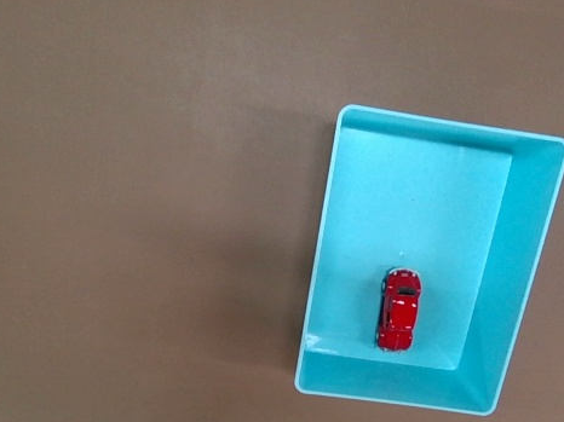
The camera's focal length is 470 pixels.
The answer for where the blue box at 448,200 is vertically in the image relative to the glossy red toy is up.
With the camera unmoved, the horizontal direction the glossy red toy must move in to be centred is left.
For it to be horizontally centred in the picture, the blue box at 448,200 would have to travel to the left.
